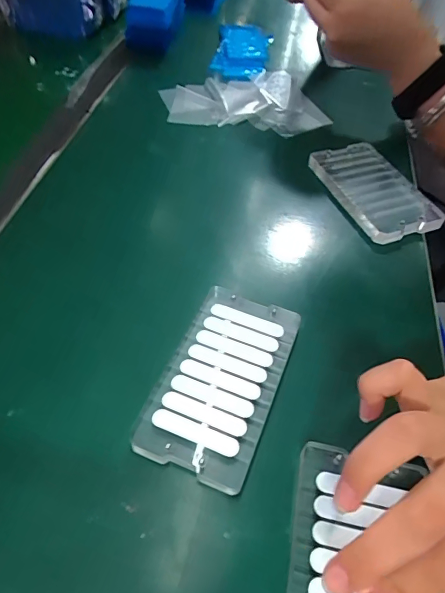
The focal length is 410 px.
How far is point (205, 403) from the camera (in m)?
0.254
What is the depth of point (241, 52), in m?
0.553
